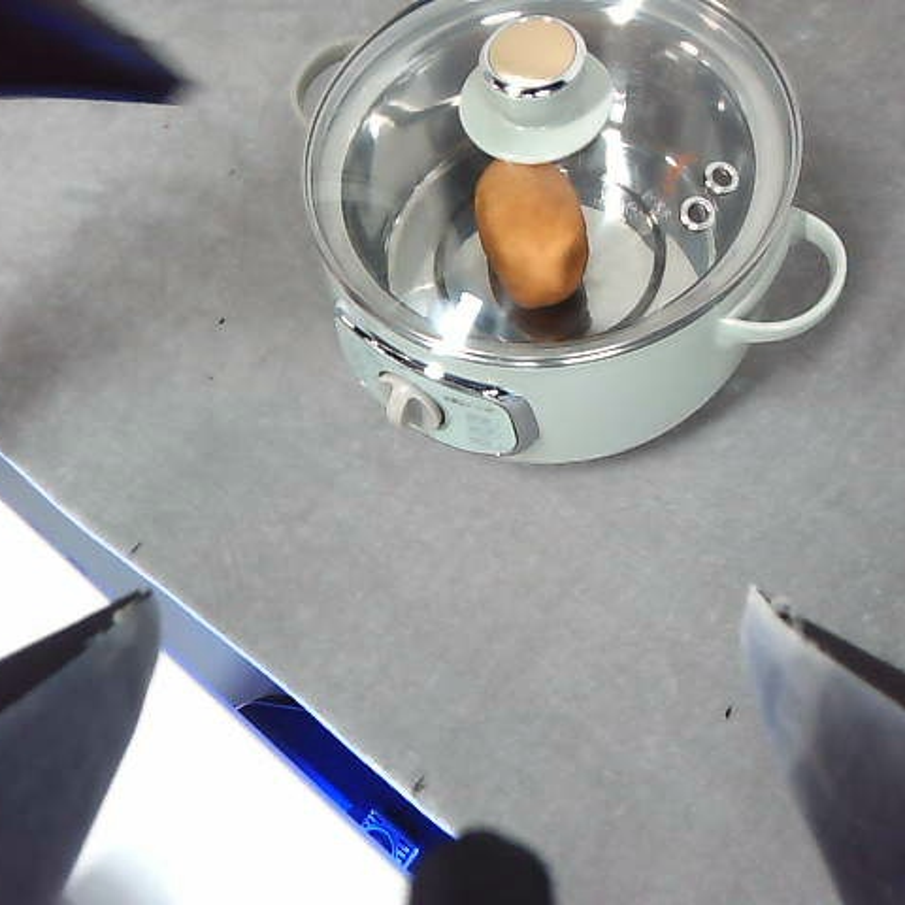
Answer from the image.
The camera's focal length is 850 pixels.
Question: Find a pot. Give the pixel, then the depth in millimeters. Answer "not visible" if you can't see it.
Answer: (608, 408), 416 millimetres

Question: Across and up/down, how far is the potato at (530, 230) from where the TCP is pointing? Roughly is fine. Answer "not visible" if you can't see it.
Answer: Right 32 millimetres, then up 19 millimetres.

Question: Does this frame include the sage-green knob? (yes/no)
Answer: Yes.

